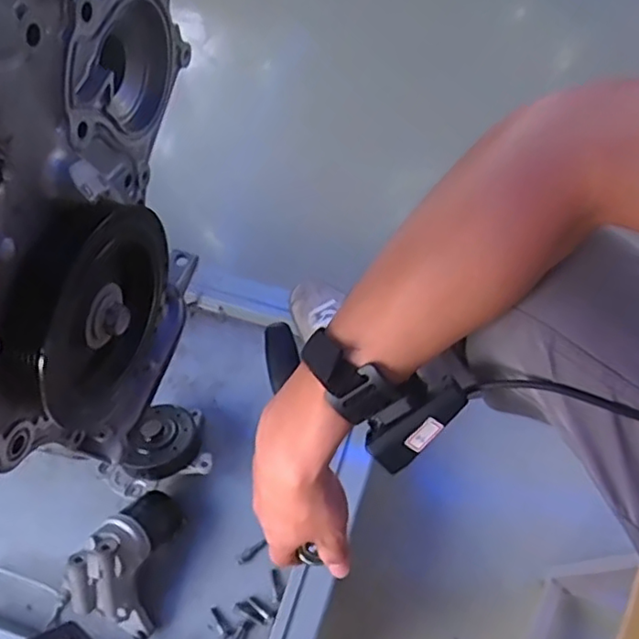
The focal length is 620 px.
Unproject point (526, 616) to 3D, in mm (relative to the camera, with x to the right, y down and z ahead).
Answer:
(310, 443, 893)

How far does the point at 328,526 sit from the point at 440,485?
51.2 centimetres

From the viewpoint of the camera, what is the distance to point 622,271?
1.163 feet

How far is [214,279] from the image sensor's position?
38.18 inches

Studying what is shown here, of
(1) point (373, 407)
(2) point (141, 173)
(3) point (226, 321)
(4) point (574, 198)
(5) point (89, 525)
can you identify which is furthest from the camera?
(3) point (226, 321)

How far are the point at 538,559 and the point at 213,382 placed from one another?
54.4 cm

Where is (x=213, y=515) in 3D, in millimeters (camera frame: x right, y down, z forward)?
(-141, 265, 830)

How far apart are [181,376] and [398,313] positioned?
65.9 cm

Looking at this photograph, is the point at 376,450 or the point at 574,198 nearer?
the point at 574,198

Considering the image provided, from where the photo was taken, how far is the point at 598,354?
13.82 inches

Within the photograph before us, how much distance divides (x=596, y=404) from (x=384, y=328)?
0.139 meters

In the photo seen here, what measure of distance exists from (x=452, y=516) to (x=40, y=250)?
0.716m

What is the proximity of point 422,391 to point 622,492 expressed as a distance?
0.147 metres

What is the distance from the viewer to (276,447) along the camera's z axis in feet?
1.243

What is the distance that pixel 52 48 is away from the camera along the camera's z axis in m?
0.341

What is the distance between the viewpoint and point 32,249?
346mm

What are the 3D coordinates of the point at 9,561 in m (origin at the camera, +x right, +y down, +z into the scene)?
(-0.409, 0.322, 0.826)

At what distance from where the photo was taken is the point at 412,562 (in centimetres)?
89.4

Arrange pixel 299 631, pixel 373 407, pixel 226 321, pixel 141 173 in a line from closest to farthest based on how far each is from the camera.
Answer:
pixel 373 407, pixel 141 173, pixel 299 631, pixel 226 321

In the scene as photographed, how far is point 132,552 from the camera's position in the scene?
2.419 feet

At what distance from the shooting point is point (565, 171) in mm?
297
